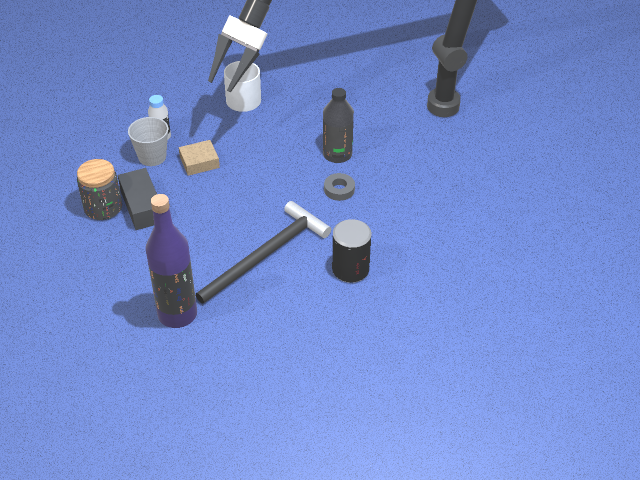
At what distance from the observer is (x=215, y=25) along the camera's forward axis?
2567 millimetres

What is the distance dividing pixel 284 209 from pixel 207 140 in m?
0.266

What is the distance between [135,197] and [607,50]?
1.245 metres

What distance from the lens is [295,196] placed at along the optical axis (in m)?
2.135

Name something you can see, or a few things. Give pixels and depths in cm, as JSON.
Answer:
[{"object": "bottle", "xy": [338, 128], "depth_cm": 213.6}, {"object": "jar", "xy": [99, 189], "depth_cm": 201.7}]

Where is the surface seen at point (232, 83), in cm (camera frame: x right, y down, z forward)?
(-18.0, -32.1, 205.2)

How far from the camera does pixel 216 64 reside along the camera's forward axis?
2.060 metres

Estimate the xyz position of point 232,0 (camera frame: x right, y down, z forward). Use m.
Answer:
(-0.232, -0.634, 2.646)

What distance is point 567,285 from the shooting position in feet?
6.448

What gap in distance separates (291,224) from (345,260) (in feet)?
0.589

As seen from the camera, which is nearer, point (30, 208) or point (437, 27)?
point (30, 208)

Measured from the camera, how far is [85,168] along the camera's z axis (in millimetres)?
2033

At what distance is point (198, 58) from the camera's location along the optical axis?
8.104 ft

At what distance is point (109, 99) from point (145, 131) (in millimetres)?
209

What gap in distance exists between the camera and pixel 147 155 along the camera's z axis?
216.8 cm

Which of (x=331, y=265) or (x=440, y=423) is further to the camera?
(x=331, y=265)

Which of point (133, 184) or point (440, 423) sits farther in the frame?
point (133, 184)

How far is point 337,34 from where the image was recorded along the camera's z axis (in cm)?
254.2
